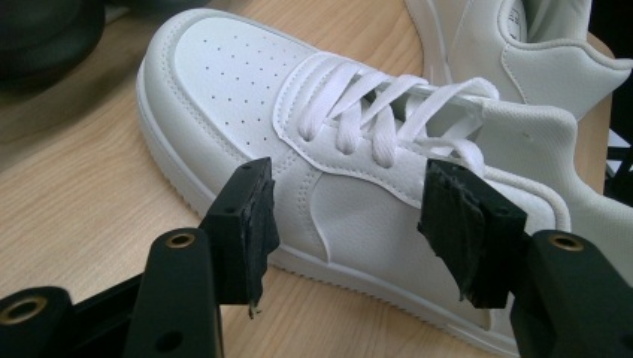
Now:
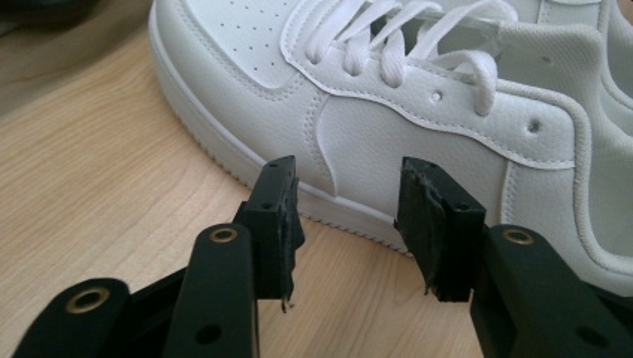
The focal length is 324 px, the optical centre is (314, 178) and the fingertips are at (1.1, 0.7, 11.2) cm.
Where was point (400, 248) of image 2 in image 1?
[390, 301]
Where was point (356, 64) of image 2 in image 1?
[348, 144]
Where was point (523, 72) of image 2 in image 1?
[503, 142]
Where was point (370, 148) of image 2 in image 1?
[363, 221]
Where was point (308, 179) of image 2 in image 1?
[302, 247]
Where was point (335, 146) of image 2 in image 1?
[328, 219]
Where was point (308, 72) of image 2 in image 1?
[300, 149]
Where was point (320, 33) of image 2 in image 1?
[312, 110]
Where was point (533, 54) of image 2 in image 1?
[514, 130]
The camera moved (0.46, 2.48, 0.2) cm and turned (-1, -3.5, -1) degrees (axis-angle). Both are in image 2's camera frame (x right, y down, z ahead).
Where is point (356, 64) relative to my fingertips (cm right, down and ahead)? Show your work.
In image 1: (348, 144)
Lens distortion: small
With the camera's turn undone = (348, 144) rotated by (1, 3.5, 1) degrees = (369, 139)
Disparity in y = 139 - 64 = 75 px
Pixels from centre = 139 - 178 = -39 px
Depth = (focal length * move down - pixels from centre * move ahead) / disparity = (324 * 2.48 - (-39) * 0.2) / 75 = (803.52 - (-7.8)) / 75 = 811.32 / 75 = 10.8 cm
Right of the camera = (x - centre x) * depth / focal length = (356 - 314) * 10.8 / 324 = 1.4 cm
Down from the camera = (y - centre y) * depth / focal length = (64 - 178) * 10.8 / 324 = -3.8 cm
From the fingertips = (right, down, depth) - fingertips = (1.4, -3.8, 10.8) - (1.1, 0.7, 11.2) = (0.3, -4.5, -0.4) cm
Between the fingers? no
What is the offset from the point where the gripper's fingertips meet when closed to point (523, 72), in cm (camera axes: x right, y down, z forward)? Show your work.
In image 1: (503, 142)
Lens distortion: small
With the camera's turn undone = (503, 142) rotated by (1, 3.5, 1) degrees = (532, 138)
Disparity in y = 138 - 72 = 66 px
Pixels from centre = 138 - 178 = -40 px
Depth = (focal length * move down - pixels from centre * move ahead) / disparity = (324 * 2.48 - (-40) * 0.2) / 66 = (803.52 - (-8)) / 66 = 811.52 / 66 = 12.3 cm
Right of the camera = (x - centre x) * depth / focal length = (523 - 314) * 12.3 / 324 = 7.9 cm
Down from the camera = (y - centre y) * depth / focal length = (72 - 178) * 12.3 / 324 = -4.0 cm
From the fingertips = (right, down, depth) - fingertips = (7.9, -4.0, 12.3) - (1.1, 0.7, 11.2) = (6.8, -4.7, 1.1) cm
Between the fingers? no
